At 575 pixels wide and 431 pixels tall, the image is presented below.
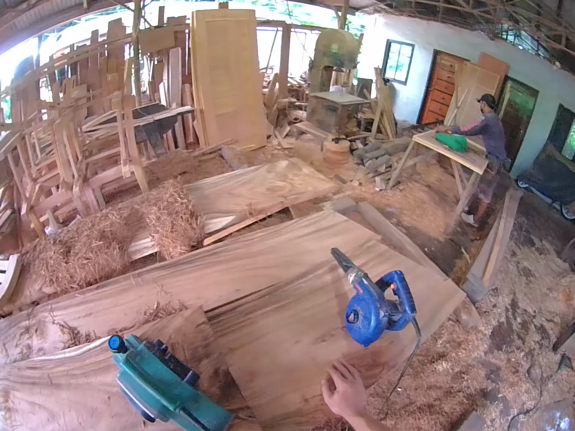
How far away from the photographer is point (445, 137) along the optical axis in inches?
91.24

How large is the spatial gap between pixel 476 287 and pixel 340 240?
65.33 inches

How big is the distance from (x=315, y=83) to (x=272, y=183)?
8.768ft

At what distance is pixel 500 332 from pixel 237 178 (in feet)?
7.793

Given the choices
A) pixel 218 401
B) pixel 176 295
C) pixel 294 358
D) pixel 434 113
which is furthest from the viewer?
pixel 434 113

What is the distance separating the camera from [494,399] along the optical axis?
990 mm

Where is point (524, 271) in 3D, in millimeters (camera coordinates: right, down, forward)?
(2738, 638, 1958)

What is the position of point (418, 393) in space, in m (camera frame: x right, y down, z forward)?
(0.788, 1.128, 1.157)

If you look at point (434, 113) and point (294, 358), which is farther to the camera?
point (434, 113)

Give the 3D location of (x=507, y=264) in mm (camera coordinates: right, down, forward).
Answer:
(2449, 539, 2025)

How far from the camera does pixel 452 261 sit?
2.234 meters

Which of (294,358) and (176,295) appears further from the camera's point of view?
(176,295)

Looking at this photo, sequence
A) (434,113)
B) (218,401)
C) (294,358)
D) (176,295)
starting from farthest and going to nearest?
(434,113), (176,295), (294,358), (218,401)

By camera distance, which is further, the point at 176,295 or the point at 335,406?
the point at 176,295

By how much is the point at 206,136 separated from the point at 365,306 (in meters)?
3.291

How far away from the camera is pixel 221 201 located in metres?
1.155

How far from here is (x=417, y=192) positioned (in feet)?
9.579

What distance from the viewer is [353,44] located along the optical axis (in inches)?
104.51

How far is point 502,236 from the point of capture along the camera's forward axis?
2.124 metres

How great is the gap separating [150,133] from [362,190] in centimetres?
292.2

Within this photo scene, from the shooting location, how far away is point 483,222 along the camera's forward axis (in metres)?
2.630

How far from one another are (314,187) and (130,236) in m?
0.908

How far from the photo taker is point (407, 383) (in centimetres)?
122.6
